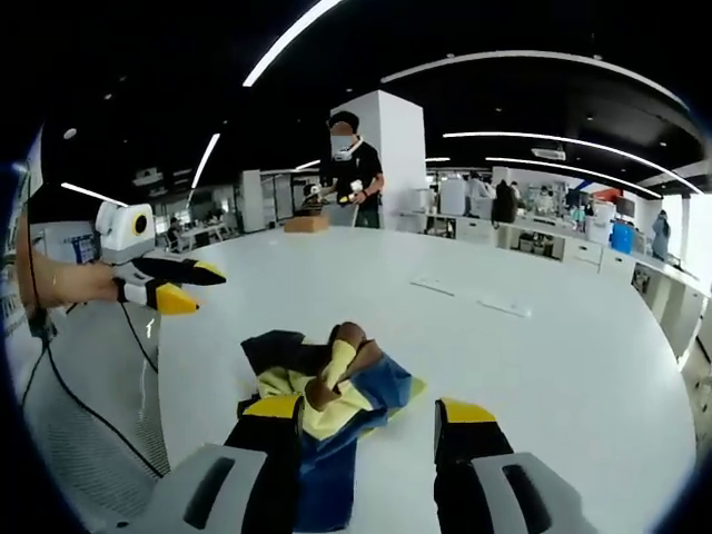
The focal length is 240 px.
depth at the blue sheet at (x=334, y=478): 147 millimeters
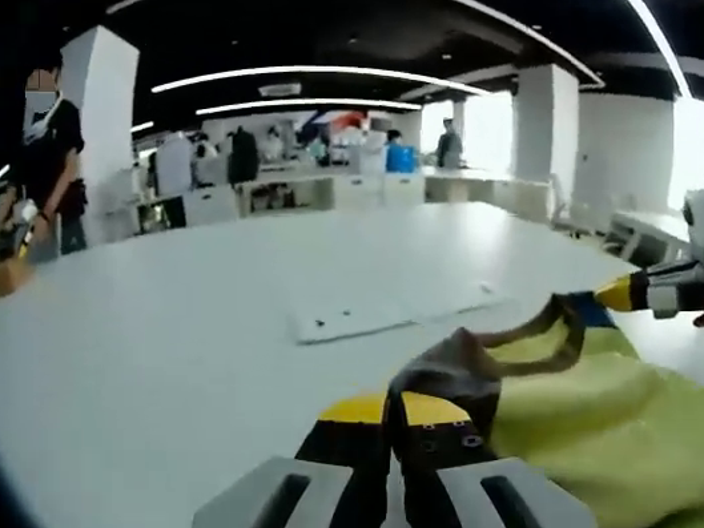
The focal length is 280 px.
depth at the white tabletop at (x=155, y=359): 242 millimeters
